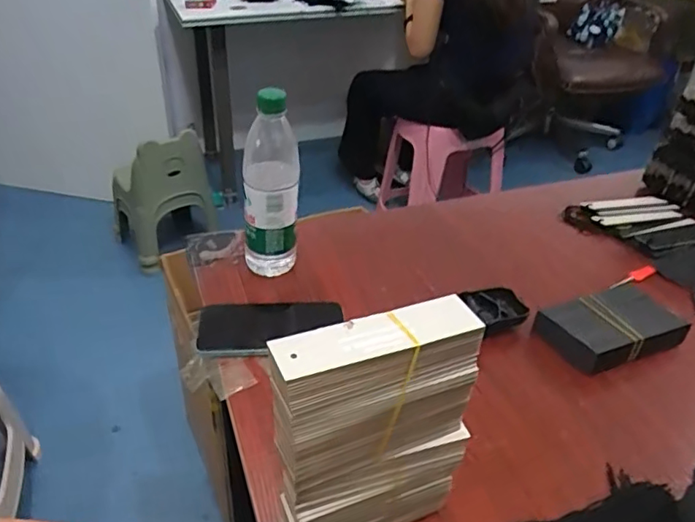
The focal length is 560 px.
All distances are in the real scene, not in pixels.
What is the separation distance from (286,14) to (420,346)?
1.652m

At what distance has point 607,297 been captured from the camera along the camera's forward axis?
2.163 ft

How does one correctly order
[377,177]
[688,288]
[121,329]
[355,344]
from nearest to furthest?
[355,344]
[688,288]
[121,329]
[377,177]

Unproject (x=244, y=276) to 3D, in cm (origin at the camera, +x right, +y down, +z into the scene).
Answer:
(-13.6, 2.1, 71.7)

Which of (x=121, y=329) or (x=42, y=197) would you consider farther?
(x=42, y=197)

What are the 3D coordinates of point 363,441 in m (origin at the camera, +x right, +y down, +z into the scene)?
(0.010, 0.114, 0.355)

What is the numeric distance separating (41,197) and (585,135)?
2.367 metres

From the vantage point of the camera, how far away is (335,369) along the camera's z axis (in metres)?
0.306

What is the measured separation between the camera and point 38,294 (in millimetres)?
1709

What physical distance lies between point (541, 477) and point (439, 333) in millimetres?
249

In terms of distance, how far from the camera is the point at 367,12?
184.7 cm

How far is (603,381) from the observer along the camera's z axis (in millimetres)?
592

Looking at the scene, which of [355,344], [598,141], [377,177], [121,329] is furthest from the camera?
[598,141]

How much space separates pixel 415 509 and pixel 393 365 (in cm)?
17.4

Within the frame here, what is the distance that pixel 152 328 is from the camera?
5.179 feet

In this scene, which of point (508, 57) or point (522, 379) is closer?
point (522, 379)

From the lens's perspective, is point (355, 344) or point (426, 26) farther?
point (426, 26)

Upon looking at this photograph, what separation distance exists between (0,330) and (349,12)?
4.952ft

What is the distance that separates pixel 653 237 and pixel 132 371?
1.305 m

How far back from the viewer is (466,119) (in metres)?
1.929

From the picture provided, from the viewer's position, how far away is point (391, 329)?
1.093 feet

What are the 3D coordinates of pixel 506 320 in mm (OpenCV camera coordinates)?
(172, 65, 634)

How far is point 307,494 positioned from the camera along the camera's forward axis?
0.368 meters
